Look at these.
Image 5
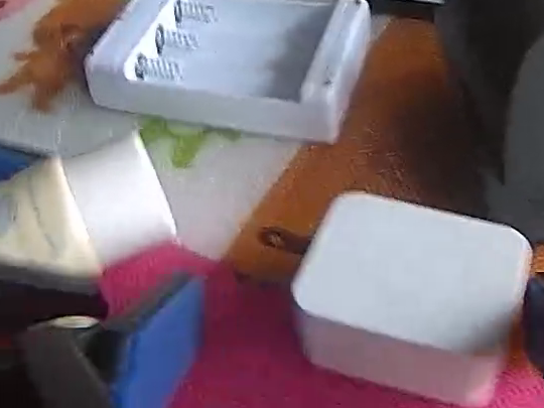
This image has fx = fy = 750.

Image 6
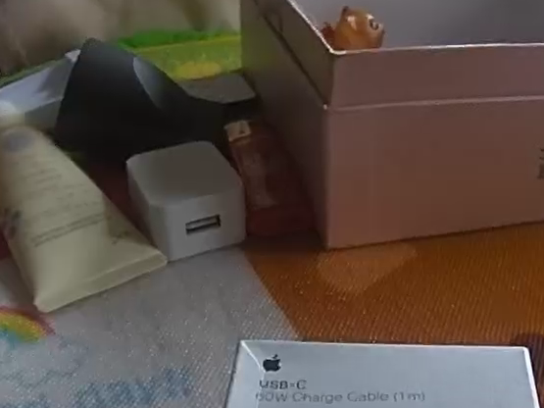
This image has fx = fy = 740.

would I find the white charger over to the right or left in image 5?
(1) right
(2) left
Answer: 1
